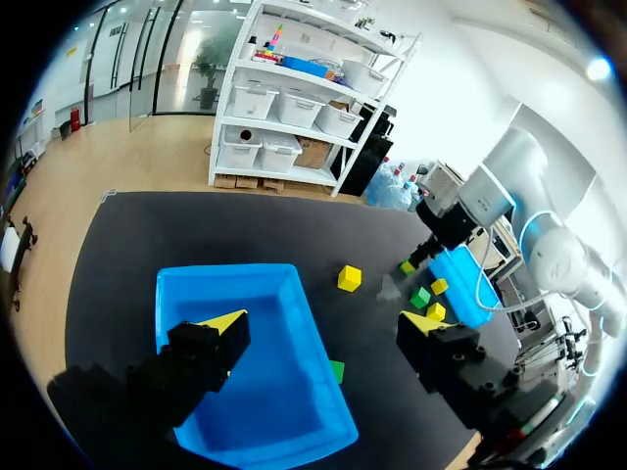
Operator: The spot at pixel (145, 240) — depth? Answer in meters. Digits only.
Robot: 0.244
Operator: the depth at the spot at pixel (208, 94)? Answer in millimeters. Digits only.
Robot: 1954
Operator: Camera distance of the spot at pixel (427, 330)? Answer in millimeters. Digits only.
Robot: 80
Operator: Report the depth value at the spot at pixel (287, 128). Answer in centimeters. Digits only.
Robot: 125.9
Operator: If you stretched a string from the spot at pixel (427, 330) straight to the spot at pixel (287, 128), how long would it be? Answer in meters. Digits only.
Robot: 1.454
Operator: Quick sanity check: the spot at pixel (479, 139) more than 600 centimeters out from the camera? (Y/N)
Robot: N.
